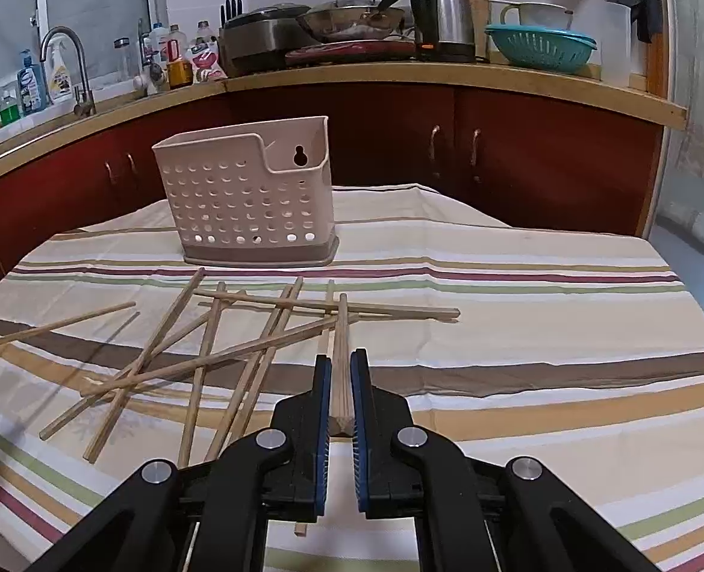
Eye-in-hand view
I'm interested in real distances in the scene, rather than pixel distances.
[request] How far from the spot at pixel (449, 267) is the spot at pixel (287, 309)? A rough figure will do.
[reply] approx. 166 millimetres
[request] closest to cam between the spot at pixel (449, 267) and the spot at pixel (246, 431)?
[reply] the spot at pixel (246, 431)
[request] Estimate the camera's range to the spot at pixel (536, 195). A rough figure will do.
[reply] approx. 593 millimetres
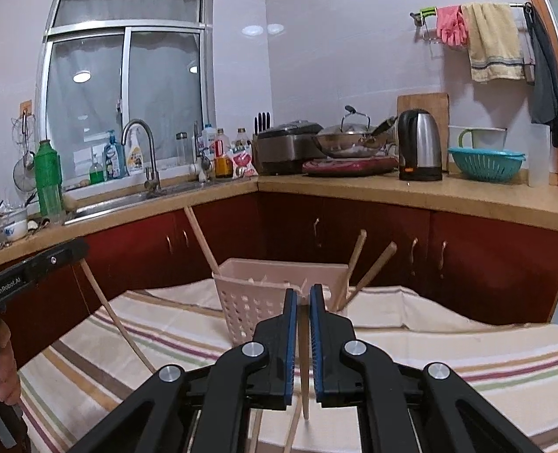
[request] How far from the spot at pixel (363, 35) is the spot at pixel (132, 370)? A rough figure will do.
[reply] approx. 1586 millimetres
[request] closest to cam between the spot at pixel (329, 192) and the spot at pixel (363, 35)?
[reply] the spot at pixel (329, 192)
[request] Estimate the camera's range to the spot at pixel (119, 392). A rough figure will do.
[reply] approx. 307 millimetres
